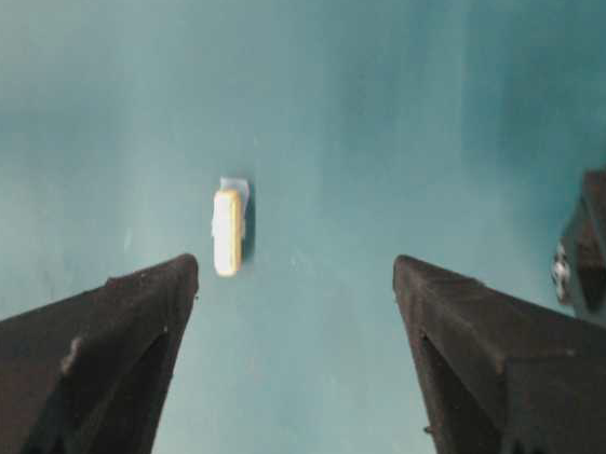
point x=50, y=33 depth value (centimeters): 21
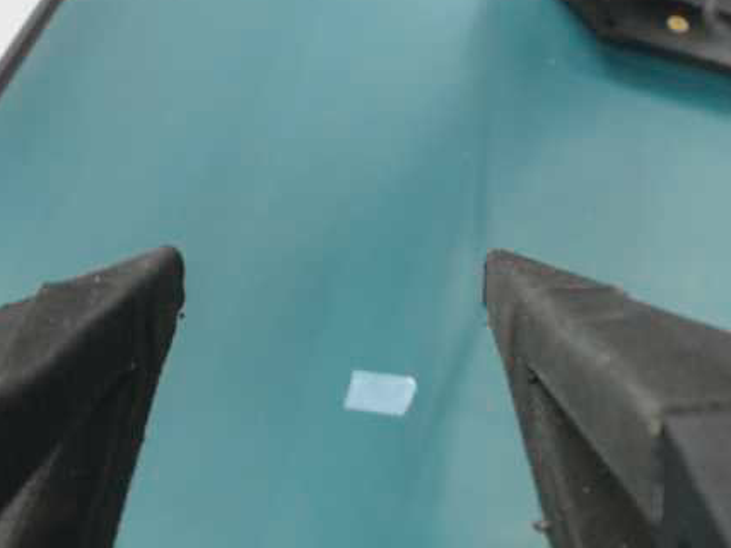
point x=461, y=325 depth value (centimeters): 48
